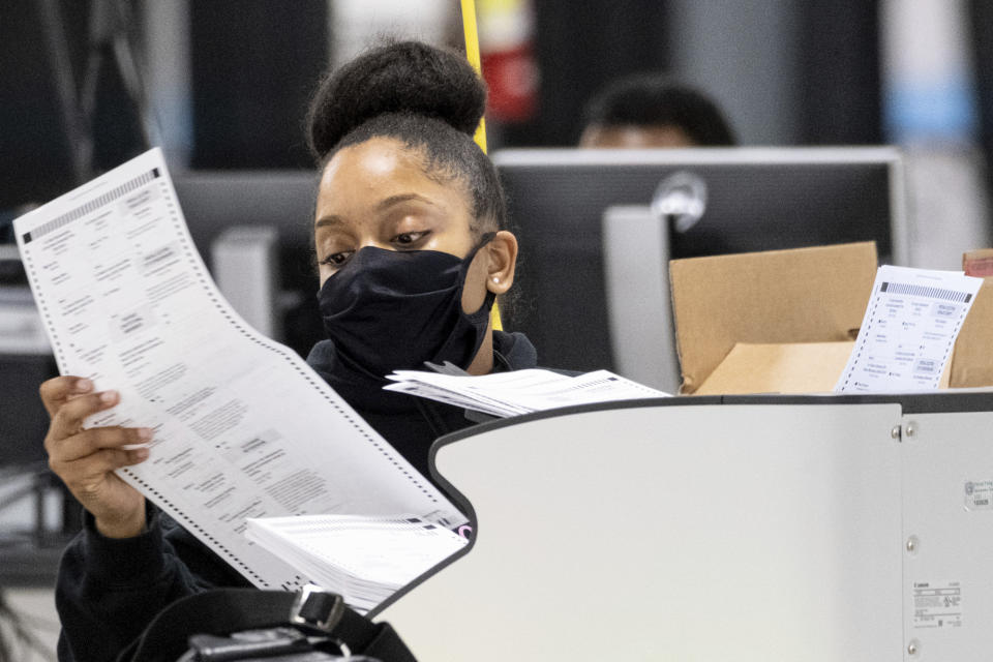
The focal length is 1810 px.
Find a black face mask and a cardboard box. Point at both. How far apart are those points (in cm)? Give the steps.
Black face mask: at (402, 310), depth: about 168.2 cm
Cardboard box: at (771, 317), depth: about 177.2 cm
Offset across the image: about 35.5 cm
Depth offset = 177.2 - 168.2 = 9.0 cm
Distance = sqrt(offset across the image^2 + depth offset^2) = sqrt(35.5^2 + 9.0^2) = 36.6 cm
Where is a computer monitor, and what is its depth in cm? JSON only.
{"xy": [691, 212], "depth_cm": 219.6}
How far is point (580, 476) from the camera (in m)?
1.30
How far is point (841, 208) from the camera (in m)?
2.20
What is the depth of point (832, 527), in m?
1.31
